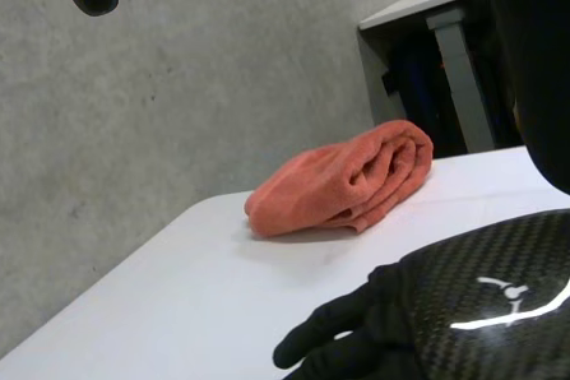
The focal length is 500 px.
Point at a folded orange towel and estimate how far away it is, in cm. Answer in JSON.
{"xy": [350, 180], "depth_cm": 55.4}
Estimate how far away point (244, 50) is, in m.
1.150
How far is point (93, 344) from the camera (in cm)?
55.0
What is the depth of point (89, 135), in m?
0.772
